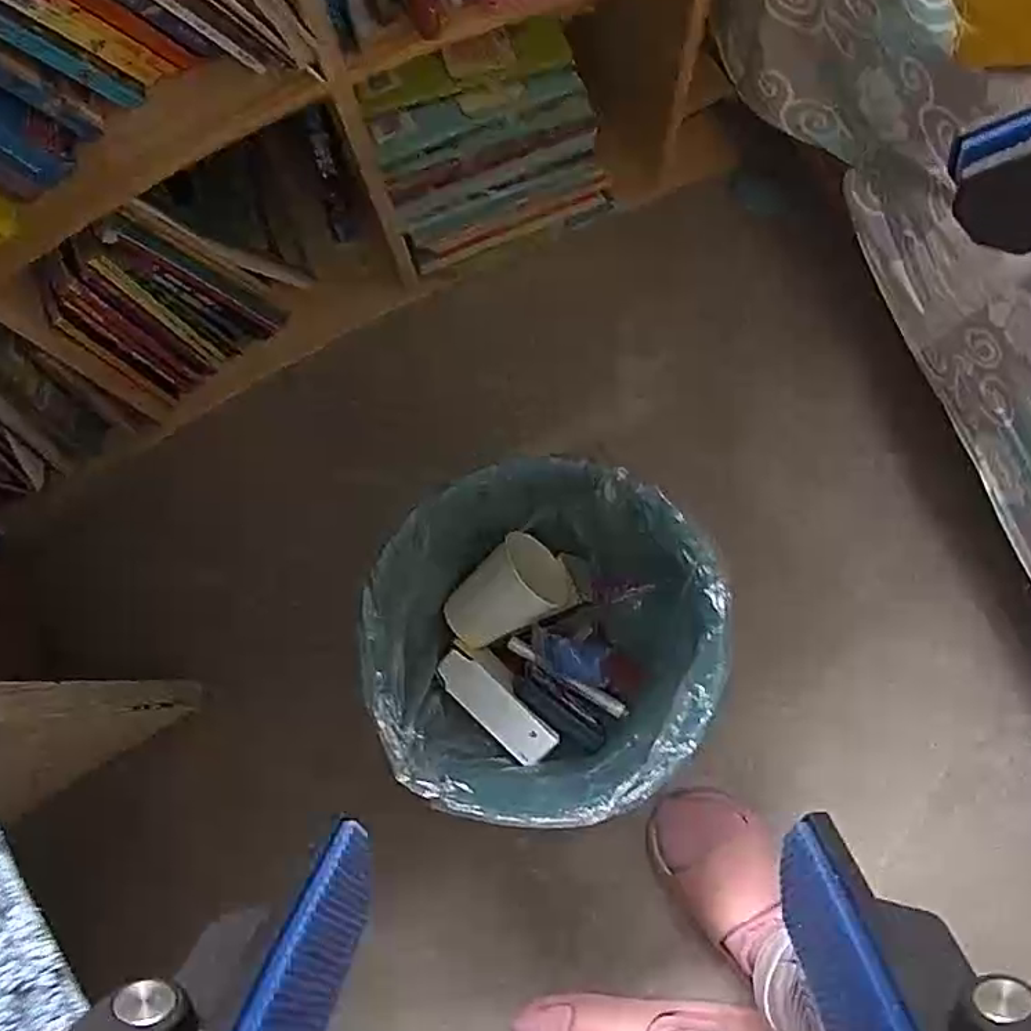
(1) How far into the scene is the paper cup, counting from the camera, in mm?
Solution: ~695mm
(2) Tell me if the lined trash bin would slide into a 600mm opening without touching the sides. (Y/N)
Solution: Y
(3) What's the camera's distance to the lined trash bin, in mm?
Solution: ~603mm
